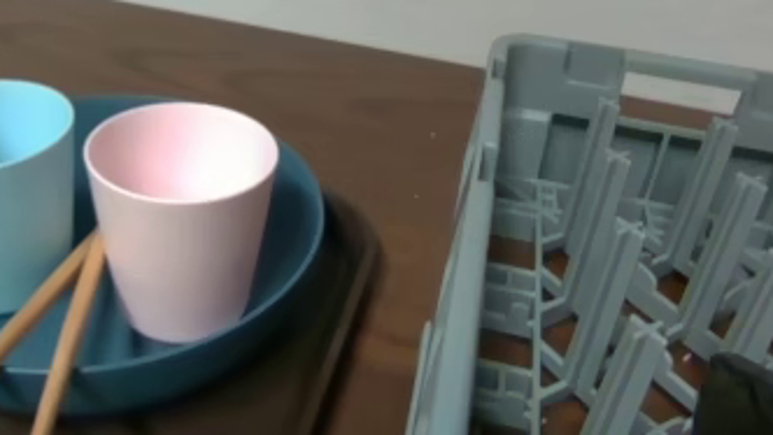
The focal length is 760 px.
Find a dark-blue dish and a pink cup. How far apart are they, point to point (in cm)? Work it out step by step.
Dark-blue dish: at (136, 371), depth: about 26.6 cm
Pink cup: at (182, 154), depth: about 32.7 cm
Difference in the image plane: about 7.6 cm
Depth difference = 32.7 - 26.6 = 6.1 cm
Total distance = sqrt(difference in the image plane^2 + depth difference^2) = sqrt(7.6^2 + 6.1^2) = 9.7 cm
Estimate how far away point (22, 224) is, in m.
0.29
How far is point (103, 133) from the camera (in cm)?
30.2
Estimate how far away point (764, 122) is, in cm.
37.1
